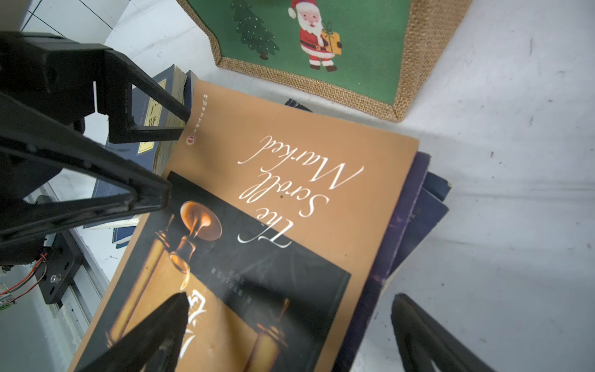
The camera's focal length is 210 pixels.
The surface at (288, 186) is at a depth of 112 mm.
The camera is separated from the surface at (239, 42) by 242 mm.
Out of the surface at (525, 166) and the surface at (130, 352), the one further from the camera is the surface at (525, 166).
